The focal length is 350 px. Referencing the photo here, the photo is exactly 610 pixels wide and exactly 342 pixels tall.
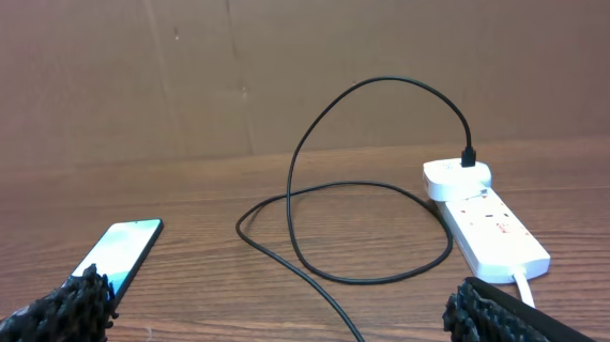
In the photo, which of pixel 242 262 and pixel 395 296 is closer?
pixel 395 296

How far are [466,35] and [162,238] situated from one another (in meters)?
0.528

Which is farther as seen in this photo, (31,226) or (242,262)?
(31,226)

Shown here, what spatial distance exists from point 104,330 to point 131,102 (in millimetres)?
630

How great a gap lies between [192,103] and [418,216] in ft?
1.422

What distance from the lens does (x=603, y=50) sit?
1.737 ft

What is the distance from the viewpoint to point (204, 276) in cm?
36.7

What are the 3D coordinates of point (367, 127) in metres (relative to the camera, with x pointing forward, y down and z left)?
(0.610, -0.076, -0.108)

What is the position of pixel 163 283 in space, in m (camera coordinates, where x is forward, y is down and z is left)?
(0.362, 0.120, 0.151)

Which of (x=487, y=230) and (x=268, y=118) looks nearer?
(x=487, y=230)

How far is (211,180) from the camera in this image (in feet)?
1.869

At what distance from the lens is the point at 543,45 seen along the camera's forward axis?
532 millimetres

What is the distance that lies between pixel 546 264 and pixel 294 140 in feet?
1.370

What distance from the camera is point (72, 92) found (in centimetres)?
63.1

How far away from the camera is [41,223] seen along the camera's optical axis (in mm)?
503

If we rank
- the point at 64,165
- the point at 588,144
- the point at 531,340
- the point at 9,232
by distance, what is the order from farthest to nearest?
the point at 64,165 → the point at 588,144 → the point at 9,232 → the point at 531,340

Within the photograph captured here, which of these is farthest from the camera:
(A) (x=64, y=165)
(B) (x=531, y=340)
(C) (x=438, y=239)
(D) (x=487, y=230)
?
(A) (x=64, y=165)

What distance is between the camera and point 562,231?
375 mm

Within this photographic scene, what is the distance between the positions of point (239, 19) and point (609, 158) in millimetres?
579

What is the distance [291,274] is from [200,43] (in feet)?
1.379

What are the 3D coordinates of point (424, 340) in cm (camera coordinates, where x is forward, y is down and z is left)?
(27.7, 13.3, -9.3)

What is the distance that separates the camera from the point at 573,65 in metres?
0.541

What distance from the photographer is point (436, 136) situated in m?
0.606
